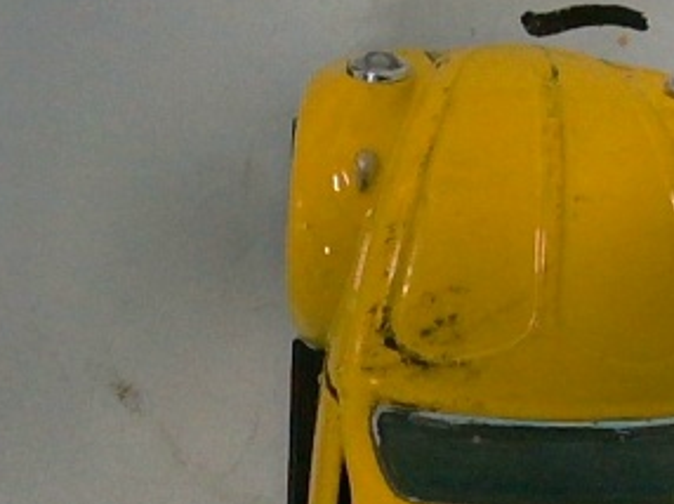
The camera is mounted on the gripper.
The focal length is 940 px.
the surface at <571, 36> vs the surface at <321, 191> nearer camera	The surface at <321, 191>
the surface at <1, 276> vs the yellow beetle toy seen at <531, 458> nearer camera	The yellow beetle toy seen at <531, 458>
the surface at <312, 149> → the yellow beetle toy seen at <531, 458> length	1.3 in
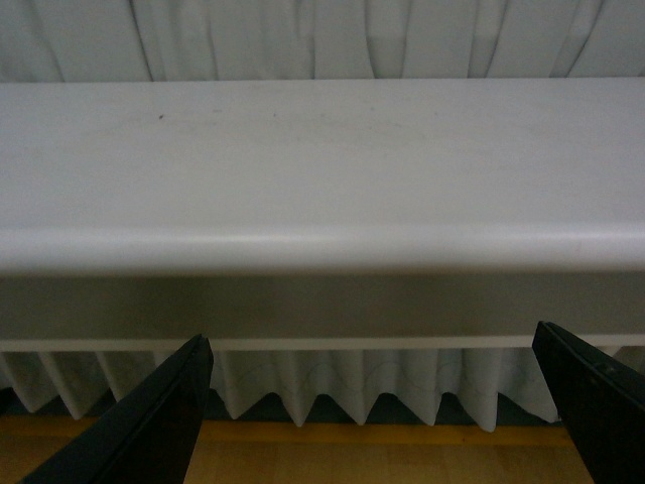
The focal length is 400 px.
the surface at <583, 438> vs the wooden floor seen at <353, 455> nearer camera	The surface at <583, 438>
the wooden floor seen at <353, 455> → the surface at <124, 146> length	29.4 in
